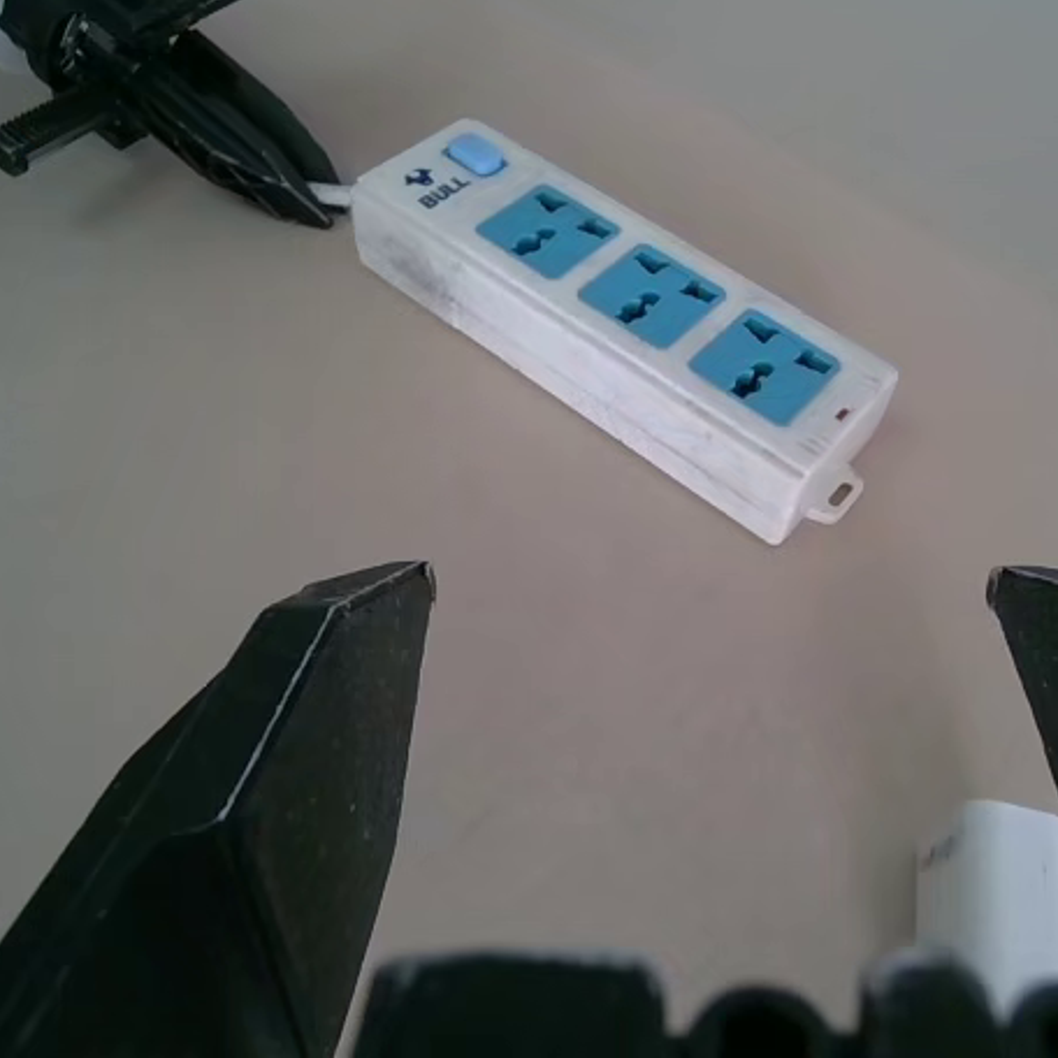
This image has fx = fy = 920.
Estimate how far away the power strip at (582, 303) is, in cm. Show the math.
Real size ~ 17.5 cm
Endpoints: (368, 174), (850, 466)
Size in pixels = sqrt((850 - 368)**2 + (466 - 174)**2) = 564 px
Depth = focal length * real size / size in pixels = 920 * 17.5 / 564 = 28.5 cm
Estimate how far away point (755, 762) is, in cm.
24.6
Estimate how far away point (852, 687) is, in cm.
26.5
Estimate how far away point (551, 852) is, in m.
0.219
